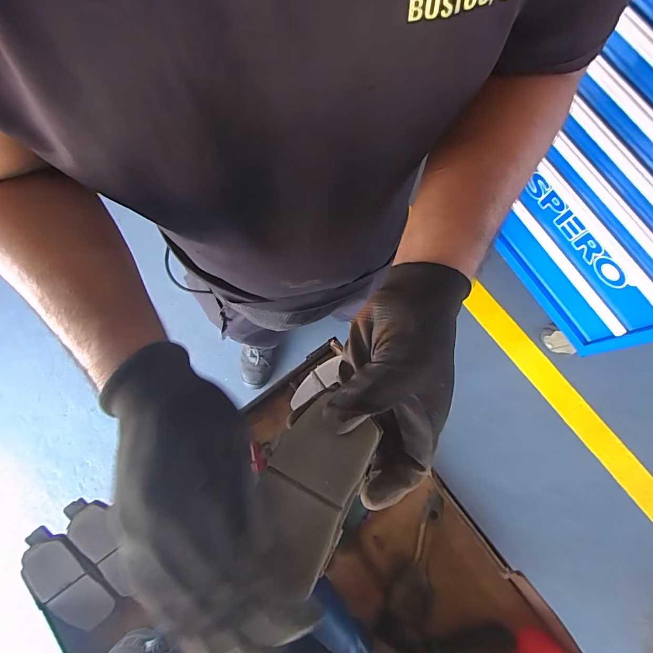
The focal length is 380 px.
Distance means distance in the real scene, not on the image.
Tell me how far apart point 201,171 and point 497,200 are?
0.688ft

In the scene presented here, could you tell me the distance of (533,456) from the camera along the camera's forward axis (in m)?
1.497

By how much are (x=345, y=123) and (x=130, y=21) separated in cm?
11.3

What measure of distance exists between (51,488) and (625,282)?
5.915ft

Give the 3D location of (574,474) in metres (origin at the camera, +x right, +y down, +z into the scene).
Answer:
(0.929, 0.553, 1.408)

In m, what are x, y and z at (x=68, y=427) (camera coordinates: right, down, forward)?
(-0.889, 0.347, 1.298)

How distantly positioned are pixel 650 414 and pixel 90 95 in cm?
214.5

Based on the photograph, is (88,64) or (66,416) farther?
(66,416)

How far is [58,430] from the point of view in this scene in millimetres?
1294

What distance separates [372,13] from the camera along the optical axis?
0.549ft

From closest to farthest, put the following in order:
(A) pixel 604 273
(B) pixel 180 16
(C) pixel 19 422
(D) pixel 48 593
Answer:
(B) pixel 180 16
(D) pixel 48 593
(A) pixel 604 273
(C) pixel 19 422

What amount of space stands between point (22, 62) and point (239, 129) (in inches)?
3.71

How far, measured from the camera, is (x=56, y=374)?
1.311 m

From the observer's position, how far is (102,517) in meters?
0.440

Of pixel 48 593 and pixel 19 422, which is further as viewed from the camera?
pixel 19 422

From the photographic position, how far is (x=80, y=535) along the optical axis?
17.17 inches

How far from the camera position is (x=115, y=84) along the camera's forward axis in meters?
0.169

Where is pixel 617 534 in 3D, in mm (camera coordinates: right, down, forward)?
(1012, 723, 1310)

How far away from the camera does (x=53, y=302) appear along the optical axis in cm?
25.7

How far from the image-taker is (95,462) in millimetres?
1312

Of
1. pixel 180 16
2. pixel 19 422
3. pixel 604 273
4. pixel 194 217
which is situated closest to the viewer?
pixel 180 16

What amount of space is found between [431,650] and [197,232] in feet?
1.738

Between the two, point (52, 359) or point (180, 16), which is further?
point (52, 359)
